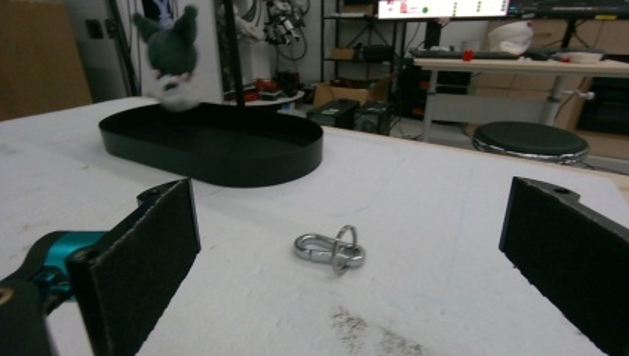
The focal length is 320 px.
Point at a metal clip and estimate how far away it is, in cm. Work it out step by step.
Pixel: (341, 254)
Opposite edges: (303, 258), (361, 246)
Apparent size = √((361 - 303)² + (258 - 246)²) = 59 px
Physical size ≈ 3.9 cm
Distance = focal length × physical size / apparent size = 320 × 3.9 / 59 = 21.2 cm
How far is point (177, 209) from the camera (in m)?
0.075
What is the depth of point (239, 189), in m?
0.299
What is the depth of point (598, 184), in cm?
30.2
